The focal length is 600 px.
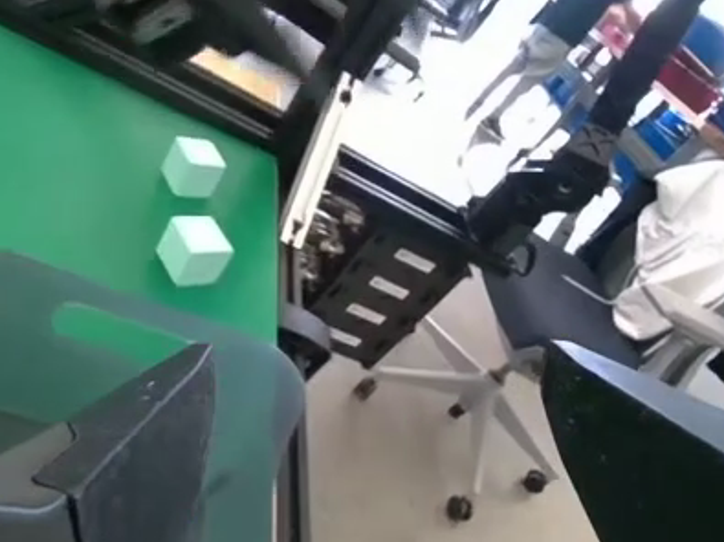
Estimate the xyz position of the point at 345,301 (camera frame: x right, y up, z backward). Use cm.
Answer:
(-1.9, -3.2, -63.6)

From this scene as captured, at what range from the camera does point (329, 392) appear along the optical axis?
5.064 feet

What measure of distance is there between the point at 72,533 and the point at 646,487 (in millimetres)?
69

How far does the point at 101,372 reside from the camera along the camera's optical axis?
0.23 m

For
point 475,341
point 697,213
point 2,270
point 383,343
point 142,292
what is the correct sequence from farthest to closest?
point 475,341
point 697,213
point 383,343
point 142,292
point 2,270

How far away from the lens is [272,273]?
410 millimetres

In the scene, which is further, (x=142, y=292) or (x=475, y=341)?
(x=475, y=341)

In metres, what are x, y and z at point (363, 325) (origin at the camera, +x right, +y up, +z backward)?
(0.001, -0.059, -0.656)

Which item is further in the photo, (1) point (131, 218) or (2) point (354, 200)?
(2) point (354, 200)

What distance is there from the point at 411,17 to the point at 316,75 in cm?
8.7

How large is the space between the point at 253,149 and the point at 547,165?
0.900 ft

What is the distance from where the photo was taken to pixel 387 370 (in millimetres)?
1583

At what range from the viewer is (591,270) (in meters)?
1.67

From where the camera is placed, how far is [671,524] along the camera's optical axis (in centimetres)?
7.4

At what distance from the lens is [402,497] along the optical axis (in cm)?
143.4

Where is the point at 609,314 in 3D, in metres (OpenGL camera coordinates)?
(0.609, -0.107, -1.511)

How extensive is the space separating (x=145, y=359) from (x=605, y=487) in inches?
7.48

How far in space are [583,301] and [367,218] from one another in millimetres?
1054

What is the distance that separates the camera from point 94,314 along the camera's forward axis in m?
0.22

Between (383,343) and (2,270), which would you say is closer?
(2,270)

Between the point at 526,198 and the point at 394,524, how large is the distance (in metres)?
1.02

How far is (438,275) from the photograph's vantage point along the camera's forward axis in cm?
61.7

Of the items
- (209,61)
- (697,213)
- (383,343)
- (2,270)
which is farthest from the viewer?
(697,213)
